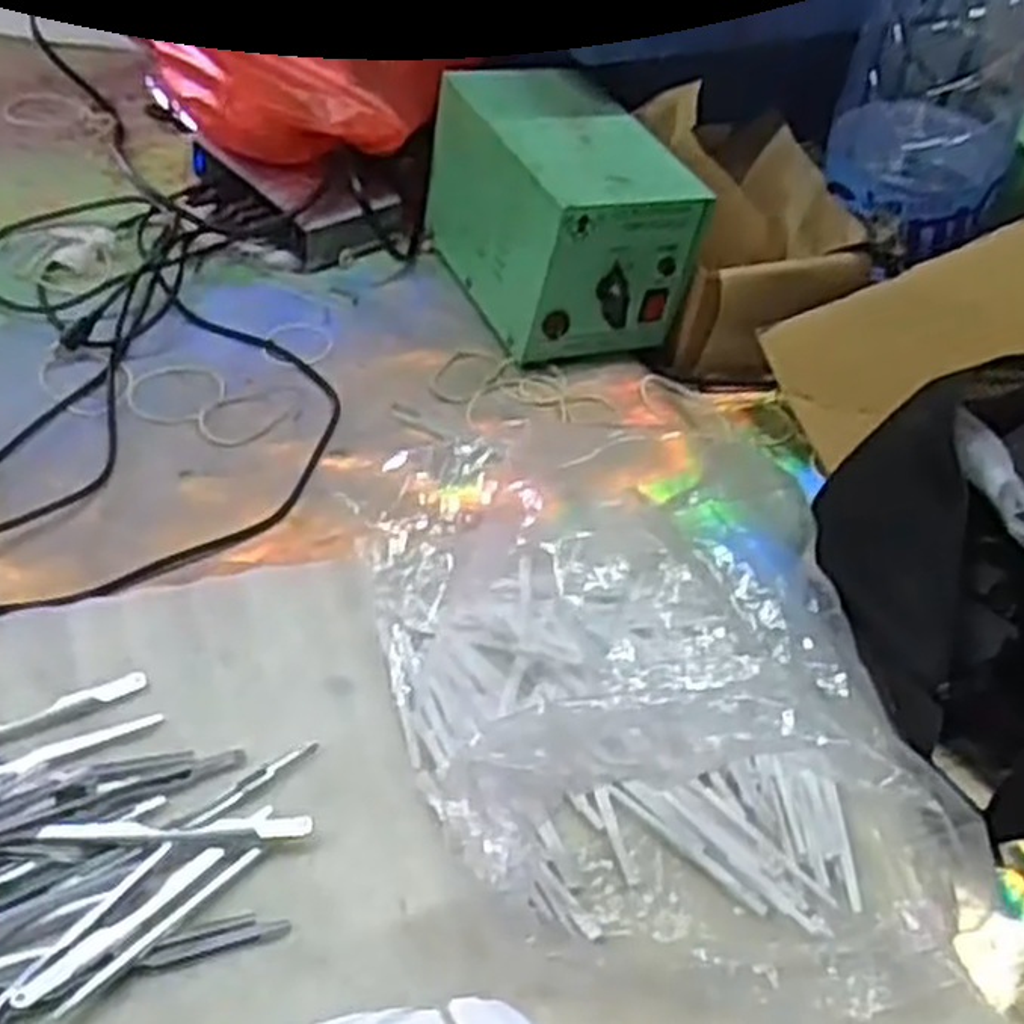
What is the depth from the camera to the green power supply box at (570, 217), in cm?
65.8
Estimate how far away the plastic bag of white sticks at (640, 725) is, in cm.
42.0
